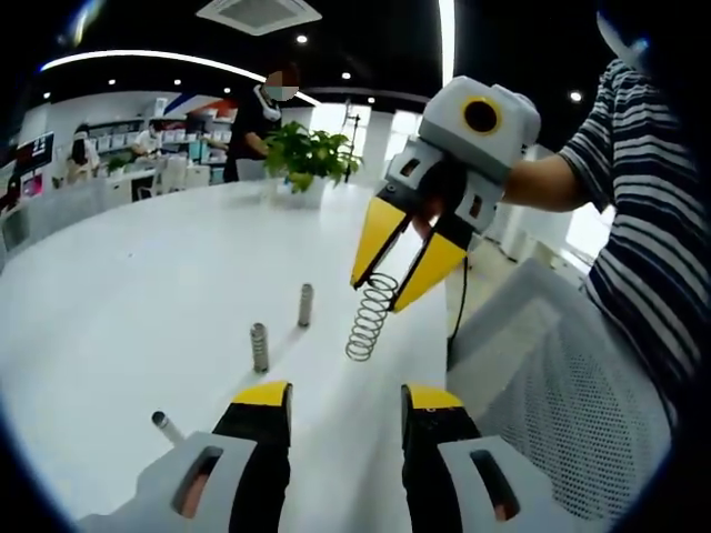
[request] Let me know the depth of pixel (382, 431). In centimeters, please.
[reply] Roughly 17.3cm from the viewpoint.
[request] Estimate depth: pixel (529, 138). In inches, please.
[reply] Close to 4.7in.
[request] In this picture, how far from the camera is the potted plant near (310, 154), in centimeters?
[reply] Roughly 75.3cm from the viewpoint.
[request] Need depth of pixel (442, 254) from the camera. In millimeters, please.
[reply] 113mm or so.
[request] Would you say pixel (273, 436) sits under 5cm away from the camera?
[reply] no
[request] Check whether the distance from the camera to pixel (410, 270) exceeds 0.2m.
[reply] no
